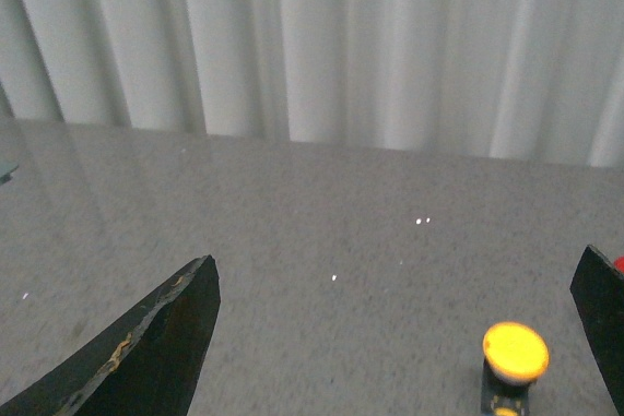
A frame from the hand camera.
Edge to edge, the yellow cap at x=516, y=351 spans 3.8 cm.
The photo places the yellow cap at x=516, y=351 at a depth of 26.3 cm.
